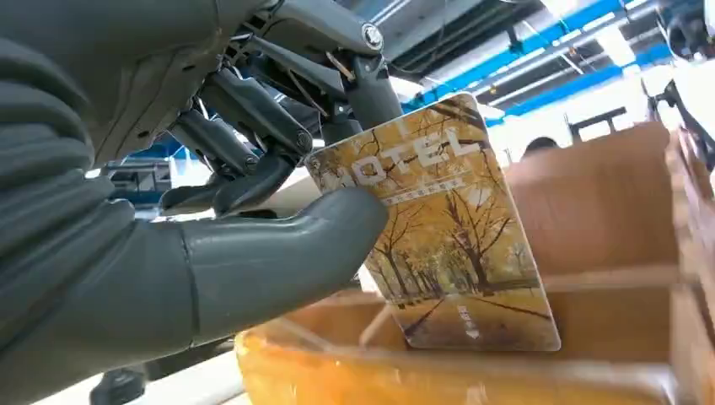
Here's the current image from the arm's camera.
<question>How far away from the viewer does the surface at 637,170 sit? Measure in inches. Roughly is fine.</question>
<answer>I'd estimate 7 in.</answer>
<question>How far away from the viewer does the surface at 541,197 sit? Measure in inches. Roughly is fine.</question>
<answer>I'd estimate 8 in.</answer>
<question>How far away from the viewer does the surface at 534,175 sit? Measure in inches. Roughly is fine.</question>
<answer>I'd estimate 8 in.</answer>
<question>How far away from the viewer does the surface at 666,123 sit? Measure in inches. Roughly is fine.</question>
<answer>I'd estimate 7 in.</answer>
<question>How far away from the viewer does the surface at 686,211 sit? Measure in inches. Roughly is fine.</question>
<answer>I'd estimate 4 in.</answer>
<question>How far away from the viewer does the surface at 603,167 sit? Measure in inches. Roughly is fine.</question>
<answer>I'd estimate 7 in.</answer>
